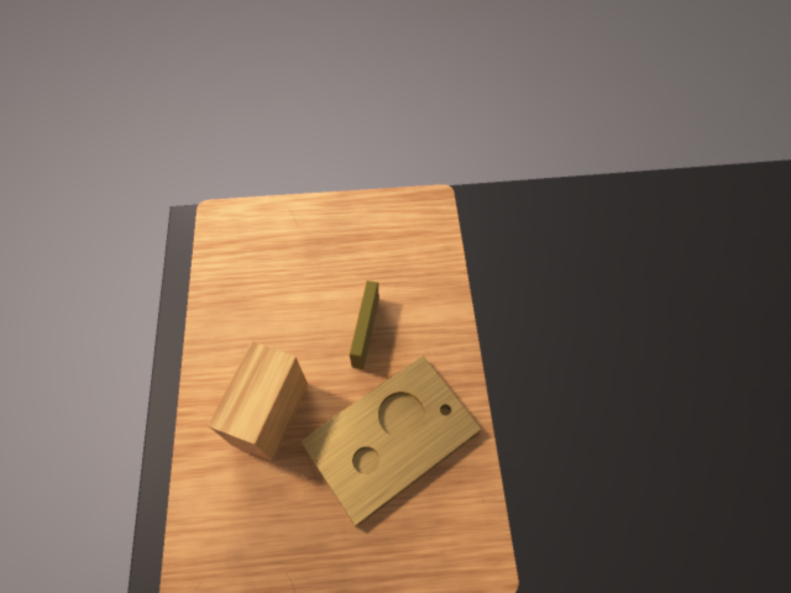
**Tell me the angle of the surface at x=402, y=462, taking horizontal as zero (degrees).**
~0 deg

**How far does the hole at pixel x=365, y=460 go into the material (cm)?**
~0.8 centimeters

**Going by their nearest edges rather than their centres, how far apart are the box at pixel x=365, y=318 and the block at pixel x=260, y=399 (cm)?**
~3.9 centimeters

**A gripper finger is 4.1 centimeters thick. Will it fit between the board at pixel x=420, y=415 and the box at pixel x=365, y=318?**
nope

